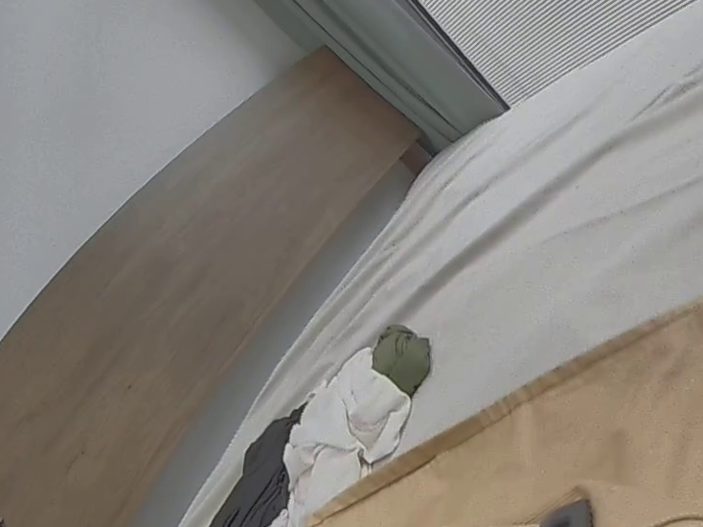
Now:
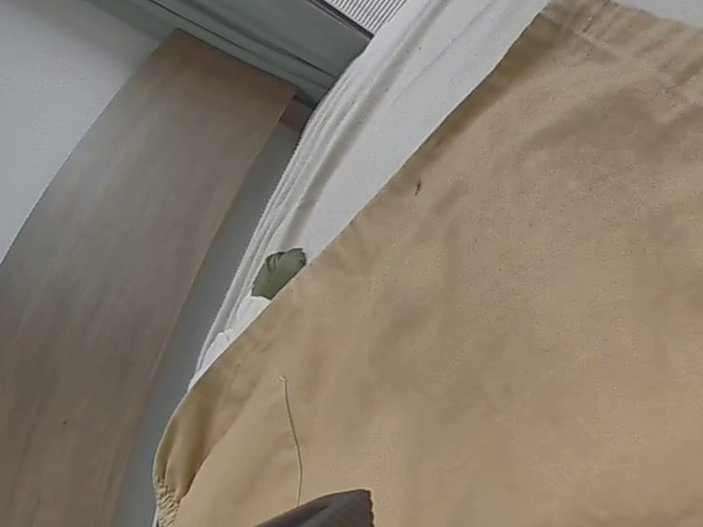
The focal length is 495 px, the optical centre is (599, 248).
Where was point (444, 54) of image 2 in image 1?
[608, 218]
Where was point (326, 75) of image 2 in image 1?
[451, 127]
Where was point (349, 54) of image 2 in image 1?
[477, 115]
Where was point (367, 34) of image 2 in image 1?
[500, 103]
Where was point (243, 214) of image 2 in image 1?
[345, 238]
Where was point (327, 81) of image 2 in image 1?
[450, 134]
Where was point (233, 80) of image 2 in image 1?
[365, 109]
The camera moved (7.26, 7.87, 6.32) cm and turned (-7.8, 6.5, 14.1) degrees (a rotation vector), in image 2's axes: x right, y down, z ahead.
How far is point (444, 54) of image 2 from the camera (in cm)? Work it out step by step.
In image 1: (608, 218)
Lens distortion: too large to triangulate
Estimated depth ≈ 39.2 cm
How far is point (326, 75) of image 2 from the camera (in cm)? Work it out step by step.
In image 1: (451, 127)
Lens distortion: too large to triangulate
Estimated depth ≈ 117.2 cm
